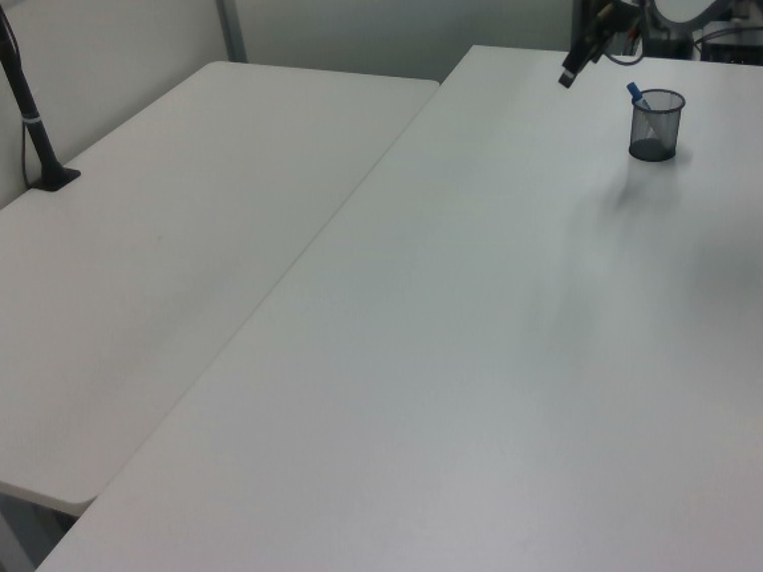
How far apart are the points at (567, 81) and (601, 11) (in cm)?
12.4
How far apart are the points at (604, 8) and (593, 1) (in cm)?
2.5
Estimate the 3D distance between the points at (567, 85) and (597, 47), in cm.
7.8
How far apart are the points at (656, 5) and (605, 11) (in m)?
0.15
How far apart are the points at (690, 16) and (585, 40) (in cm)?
20.5
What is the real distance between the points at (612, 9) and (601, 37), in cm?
5.5
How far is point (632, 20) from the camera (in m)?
1.18
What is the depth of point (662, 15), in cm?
103.0
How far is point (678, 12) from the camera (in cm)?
101.0
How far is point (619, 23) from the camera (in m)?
1.18
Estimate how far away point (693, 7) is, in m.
1.00
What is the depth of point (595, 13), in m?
1.19
